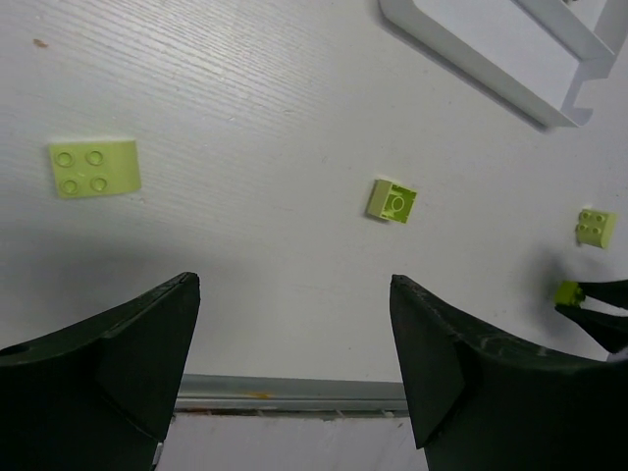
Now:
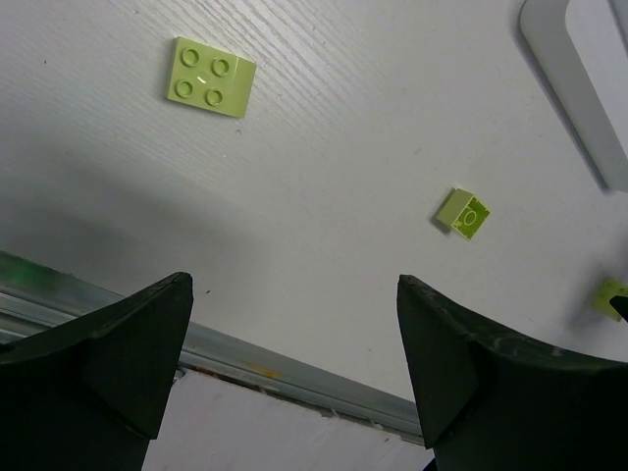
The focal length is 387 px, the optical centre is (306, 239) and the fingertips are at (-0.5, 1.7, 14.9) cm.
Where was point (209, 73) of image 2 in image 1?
[87, 165]
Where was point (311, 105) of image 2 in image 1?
[204, 153]
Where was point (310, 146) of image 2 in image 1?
[217, 189]
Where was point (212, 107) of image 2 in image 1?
[102, 192]
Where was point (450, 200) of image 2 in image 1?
[376, 192]
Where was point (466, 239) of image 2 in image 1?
[402, 224]
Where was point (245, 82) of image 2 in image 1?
[127, 160]
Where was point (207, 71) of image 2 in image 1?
[85, 164]
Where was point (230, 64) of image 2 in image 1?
[103, 152]
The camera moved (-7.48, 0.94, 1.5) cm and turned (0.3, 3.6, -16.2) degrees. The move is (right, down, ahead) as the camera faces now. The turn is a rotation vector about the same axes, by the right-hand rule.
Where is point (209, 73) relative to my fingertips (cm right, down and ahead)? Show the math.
In image 1: (87, 165)
Lens distortion: small
Corrected for the turn = (87, 165) rotated by (-0.3, -3.6, 16.2) degrees = (85, 101)
Parallax in x = 85 - 209 = -124 px
Pixels from centre = 85 - 306 = -221 px
Depth = (focal length × move right - pixels from centre × move ahead) / parallax = (387 × (-7.48) - (-221) × 1.5) / (-124) = (-2894.76 - (-331.5)) / (-124) = -2563.26 / (-124) = 20.7 cm
Right of the camera = (x - centre x) × depth / focal length = (209 - 306) × 20.7 / 387 = -5.2 cm
Down from the camera = (y - centre y) × depth / focal length = (73 - 239) × 20.7 / 387 = -8.9 cm
Offset = (right, down, depth) - fingertips = (-5.2, -8.9, 20.7) - (-0.5, 1.7, 14.9) = (-4.7, -10.6, 5.8) cm
Between the fingers? no
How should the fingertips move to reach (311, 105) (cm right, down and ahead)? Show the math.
In image 1: (204, 153)
Lens distortion: small
Corrected for the turn = (204, 153) rotated by (-0.3, -3.6, 16.2) degrees = (206, 125)
Parallax in x = 206 - 311 = -105 px
Pixels from centre = 206 - 306 = -100 px
Depth = (focal length × move right - pixels from centre × move ahead) / parallax = (387 × (-7.48) - (-100) × 1.5) / (-105) = (-2894.76 - (-150)) / (-105) = -2744.76 / (-105) = 26.1 cm
Right of the camera = (x - centre x) × depth / focal length = (311 - 306) × 26.1 / 387 = 0.3 cm
Down from the camera = (y - centre y) × depth / focal length = (105 - 239) × 26.1 / 387 = -9.0 cm
Offset = (right, down, depth) - fingertips = (0.3, -9.0, 26.1) - (-0.5, 1.7, 14.9) = (0.8, -10.7, 11.2) cm
Between the fingers? no
